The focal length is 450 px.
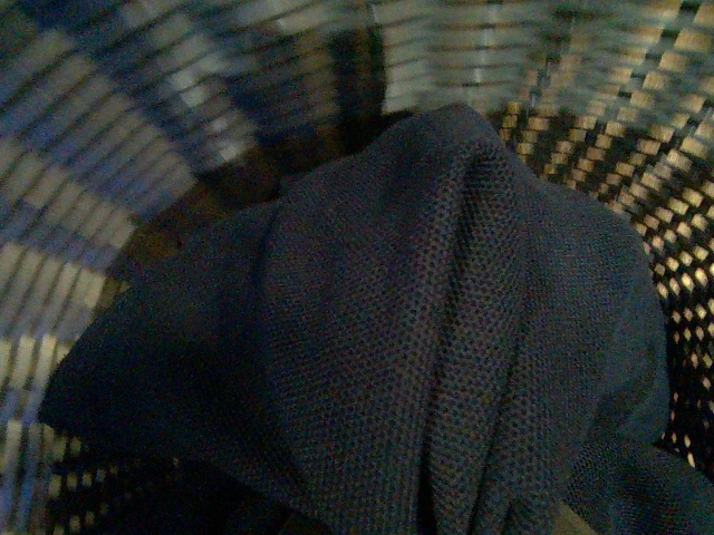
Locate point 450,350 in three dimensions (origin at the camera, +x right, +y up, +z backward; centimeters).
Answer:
(1.3, -1.1, -6.3)

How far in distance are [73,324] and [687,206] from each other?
9.99 inches

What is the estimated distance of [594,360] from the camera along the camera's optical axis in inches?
2.80

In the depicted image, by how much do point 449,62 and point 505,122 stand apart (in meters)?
0.041

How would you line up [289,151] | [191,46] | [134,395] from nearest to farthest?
[134,395]
[191,46]
[289,151]

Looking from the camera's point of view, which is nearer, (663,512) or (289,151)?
(663,512)

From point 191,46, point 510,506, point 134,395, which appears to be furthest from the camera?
point 191,46

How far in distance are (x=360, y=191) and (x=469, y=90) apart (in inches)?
4.27

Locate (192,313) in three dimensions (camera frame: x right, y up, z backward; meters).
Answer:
(-0.035, -0.009, -0.095)

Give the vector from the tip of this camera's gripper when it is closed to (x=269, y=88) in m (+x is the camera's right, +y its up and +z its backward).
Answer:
(-0.038, 0.086, -0.052)

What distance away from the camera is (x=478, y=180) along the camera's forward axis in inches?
2.64

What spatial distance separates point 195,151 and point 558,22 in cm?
13.2

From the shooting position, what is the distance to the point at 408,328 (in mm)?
62

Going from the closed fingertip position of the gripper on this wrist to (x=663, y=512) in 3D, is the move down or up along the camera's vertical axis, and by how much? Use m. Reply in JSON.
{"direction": "down", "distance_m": 0.033}

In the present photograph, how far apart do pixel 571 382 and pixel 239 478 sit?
2.21 inches

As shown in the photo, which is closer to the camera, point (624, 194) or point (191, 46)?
point (191, 46)

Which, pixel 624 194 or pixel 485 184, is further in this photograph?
pixel 624 194

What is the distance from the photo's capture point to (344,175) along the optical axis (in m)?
0.090

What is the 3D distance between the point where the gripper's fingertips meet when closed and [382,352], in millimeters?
40

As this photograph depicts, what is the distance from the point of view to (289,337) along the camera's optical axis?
0.230ft

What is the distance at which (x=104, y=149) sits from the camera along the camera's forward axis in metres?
0.141

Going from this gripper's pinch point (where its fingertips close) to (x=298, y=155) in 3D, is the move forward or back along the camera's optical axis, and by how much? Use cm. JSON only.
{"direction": "forward", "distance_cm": 8.1}

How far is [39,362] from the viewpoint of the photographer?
15.7cm

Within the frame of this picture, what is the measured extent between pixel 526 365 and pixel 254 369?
1.68 inches

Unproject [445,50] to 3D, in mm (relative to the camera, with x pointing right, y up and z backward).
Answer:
(30, 76, -151)

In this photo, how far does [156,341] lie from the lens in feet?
0.319

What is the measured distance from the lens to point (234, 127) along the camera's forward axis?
0.535ft
